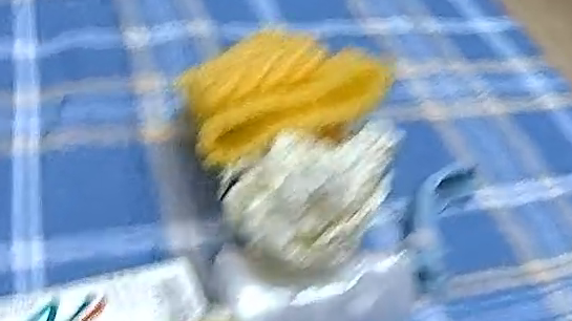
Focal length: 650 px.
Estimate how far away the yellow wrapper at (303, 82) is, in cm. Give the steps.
Actual size ≈ 8.0 cm
Edge pixels: (187, 116), (382, 60)
Size in the image = √((382 − 187)² + (116 − 60)²) = 203 px
Depth = focal length × actual size ÷ size in the image = 650 × 8.0 ÷ 203 = 25.6 cm
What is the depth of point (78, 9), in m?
0.386
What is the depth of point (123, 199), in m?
0.281
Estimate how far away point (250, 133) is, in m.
0.246
